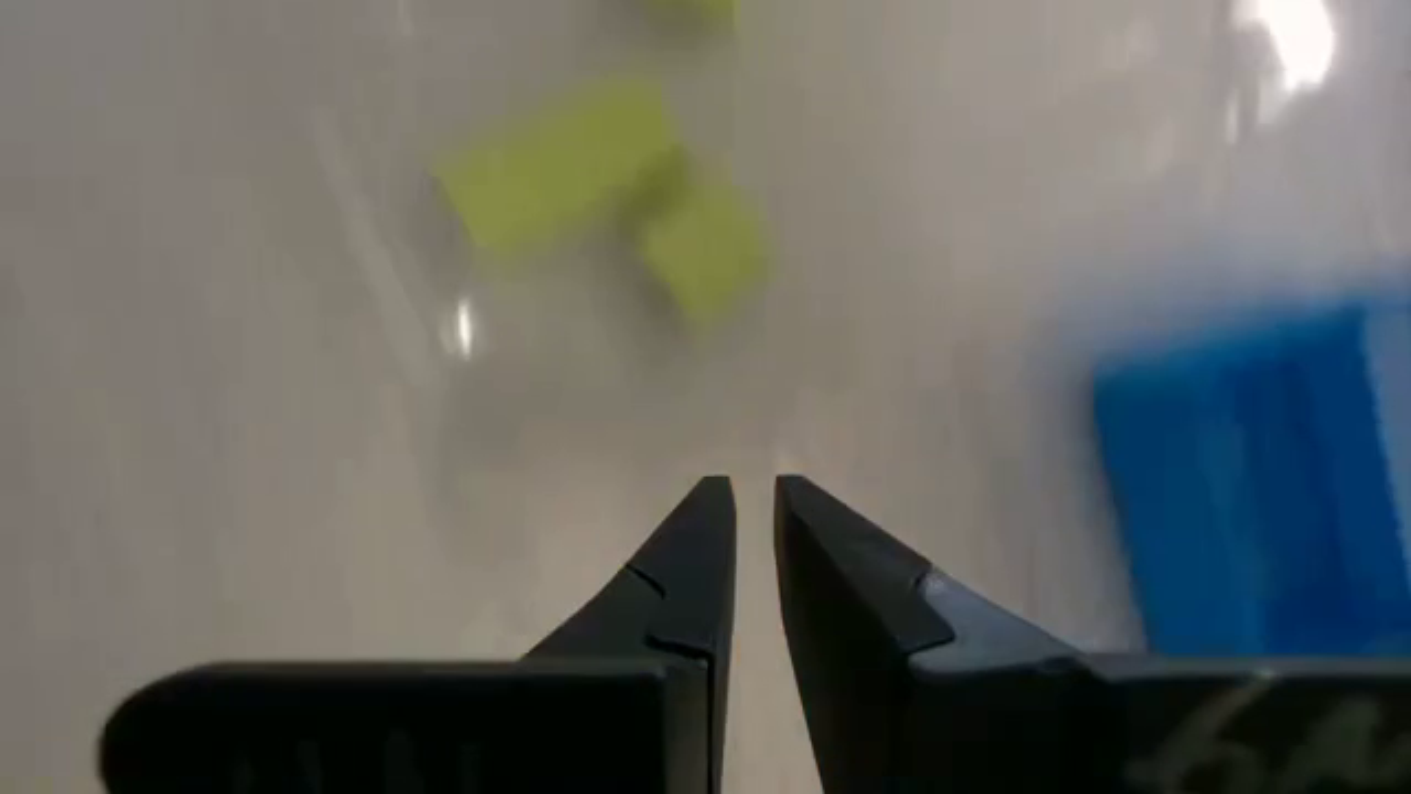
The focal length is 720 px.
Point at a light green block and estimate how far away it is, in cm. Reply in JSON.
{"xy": [545, 179], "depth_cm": 18.0}
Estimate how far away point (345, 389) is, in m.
0.195
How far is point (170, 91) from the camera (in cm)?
18.0
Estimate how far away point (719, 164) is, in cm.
20.0
